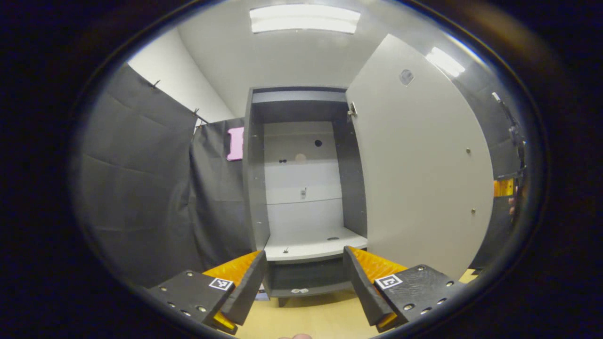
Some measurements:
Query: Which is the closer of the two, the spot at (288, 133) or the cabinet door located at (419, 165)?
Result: I'd say the cabinet door located at (419, 165).
